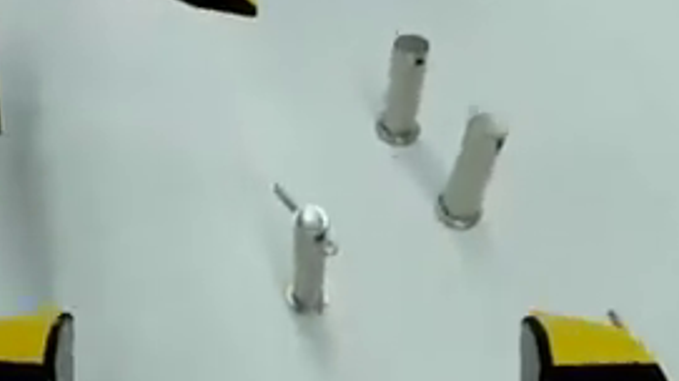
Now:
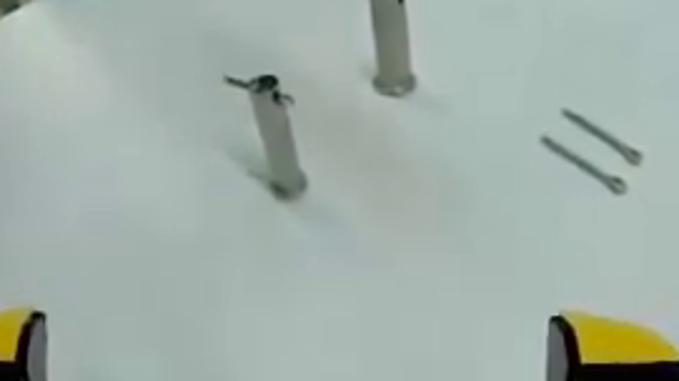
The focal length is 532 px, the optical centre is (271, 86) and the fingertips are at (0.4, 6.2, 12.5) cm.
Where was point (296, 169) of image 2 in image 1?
[319, 298]
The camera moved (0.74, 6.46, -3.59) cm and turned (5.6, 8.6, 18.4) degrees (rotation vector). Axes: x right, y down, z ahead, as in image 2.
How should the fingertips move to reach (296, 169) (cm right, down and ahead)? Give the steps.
In image 1: (319, 298)
Lens distortion: small
With the camera's turn undone = (319, 298) rotated by (-5.6, -8.6, -18.4) degrees = (316, 343)
Parallax in y = 343 - 169 = 174 px
Pixels from centre = 343 - 86 = 257 px
Depth = (focal length * move down - pixels from centre * move ahead) / parallax = (532 * 6.46 - 257 * (-3.59)) / 174 = (3436.72 - (-922.63)) / 174 = 4359.35 / 174 = 25.1 cm
Right of the camera = (x - centre x) * depth / focal length = (296 - 271) * 25.1 / 532 = 1.2 cm
Down from the camera = (y - centre y) * depth / focal length = (169 - 86) * 25.1 / 532 = 3.9 cm
Offset = (right, down, depth) - fingertips = (1.2, 3.9, 25.1) - (0.4, 6.2, 12.5) = (0.8, -2.3, 12.6) cm
If I closed now, would that point be between the fingertips? no
